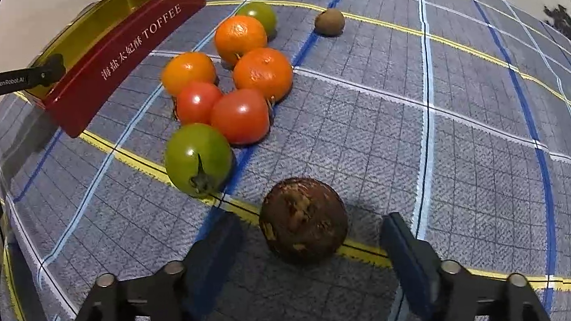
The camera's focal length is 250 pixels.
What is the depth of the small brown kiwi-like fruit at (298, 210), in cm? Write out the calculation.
Actual size ≈ 3.9 cm
Endpoints: (285, 179), (321, 260)
Apparent size = √((321 - 285)² + (260 - 179)²) = 89 px
Depth = focal length × actual size / apparent size = 250 × 3.9 / 89 = 11.0 cm
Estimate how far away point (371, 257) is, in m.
0.114
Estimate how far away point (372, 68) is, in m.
0.190
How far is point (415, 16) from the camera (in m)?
0.249
